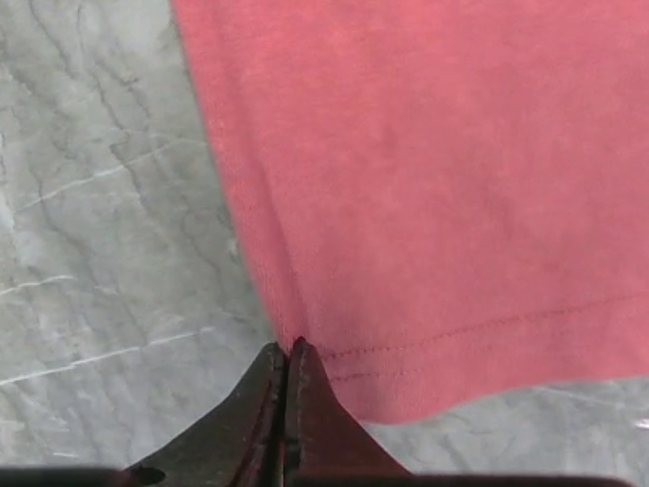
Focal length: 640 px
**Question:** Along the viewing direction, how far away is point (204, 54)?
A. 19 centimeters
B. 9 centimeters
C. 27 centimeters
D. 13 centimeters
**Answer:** D

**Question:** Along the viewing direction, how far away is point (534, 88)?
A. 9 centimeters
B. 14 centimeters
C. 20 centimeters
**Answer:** B

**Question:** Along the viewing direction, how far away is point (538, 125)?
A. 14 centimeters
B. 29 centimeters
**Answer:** A

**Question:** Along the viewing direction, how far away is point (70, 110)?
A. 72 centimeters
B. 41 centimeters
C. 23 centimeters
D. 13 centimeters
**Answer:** D

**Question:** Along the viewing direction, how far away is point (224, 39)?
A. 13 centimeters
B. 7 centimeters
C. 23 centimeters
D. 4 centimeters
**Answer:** A

